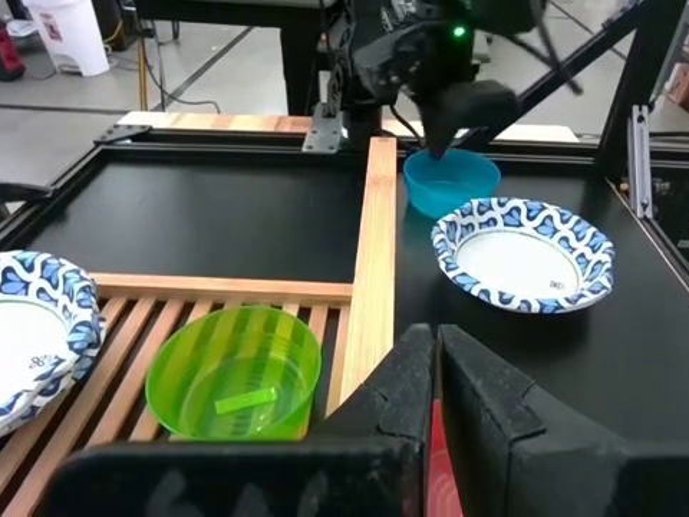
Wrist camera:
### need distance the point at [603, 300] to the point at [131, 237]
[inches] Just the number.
20.2

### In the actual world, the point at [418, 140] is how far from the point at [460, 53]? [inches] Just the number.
11.3

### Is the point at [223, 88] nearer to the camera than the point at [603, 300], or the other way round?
point at [603, 300]

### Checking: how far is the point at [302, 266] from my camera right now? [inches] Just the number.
19.7

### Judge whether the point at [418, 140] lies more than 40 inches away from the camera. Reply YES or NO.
NO

